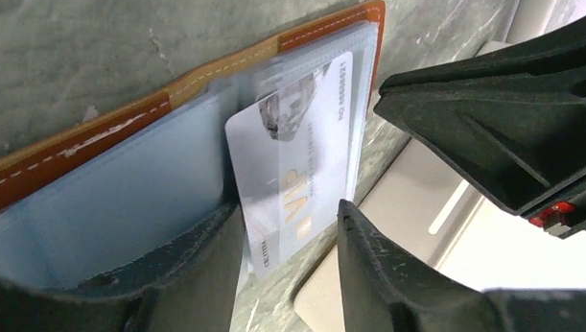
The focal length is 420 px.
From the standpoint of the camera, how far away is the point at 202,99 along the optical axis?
0.11 m

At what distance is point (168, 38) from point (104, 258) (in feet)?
0.19

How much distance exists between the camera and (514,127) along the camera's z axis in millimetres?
167

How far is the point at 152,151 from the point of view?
0.11m

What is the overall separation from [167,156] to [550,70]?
14.9 cm

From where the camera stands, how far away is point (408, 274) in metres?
0.08

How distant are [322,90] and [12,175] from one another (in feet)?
0.31

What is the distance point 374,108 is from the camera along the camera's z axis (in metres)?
0.19

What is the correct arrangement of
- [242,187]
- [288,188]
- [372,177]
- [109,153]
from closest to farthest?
[109,153], [242,187], [288,188], [372,177]

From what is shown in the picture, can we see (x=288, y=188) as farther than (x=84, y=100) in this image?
Yes

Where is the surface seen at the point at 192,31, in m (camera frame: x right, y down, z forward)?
(-0.026, -0.035, 0.106)

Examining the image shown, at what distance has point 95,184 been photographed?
98 millimetres

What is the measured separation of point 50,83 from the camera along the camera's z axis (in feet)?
0.28

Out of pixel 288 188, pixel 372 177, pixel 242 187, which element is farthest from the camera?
pixel 372 177

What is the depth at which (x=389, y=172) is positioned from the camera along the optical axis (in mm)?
267

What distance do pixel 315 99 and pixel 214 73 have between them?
0.04 meters

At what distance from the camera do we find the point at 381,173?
0.27 meters

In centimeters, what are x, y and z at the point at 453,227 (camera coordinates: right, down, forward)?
(9.2, 3.5, 23.5)

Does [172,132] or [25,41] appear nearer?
[25,41]

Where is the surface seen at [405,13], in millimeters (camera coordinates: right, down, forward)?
(53, -71, 191)

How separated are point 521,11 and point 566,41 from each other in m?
0.19

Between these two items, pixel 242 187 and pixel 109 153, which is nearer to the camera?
pixel 109 153

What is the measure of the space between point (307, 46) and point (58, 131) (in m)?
0.08
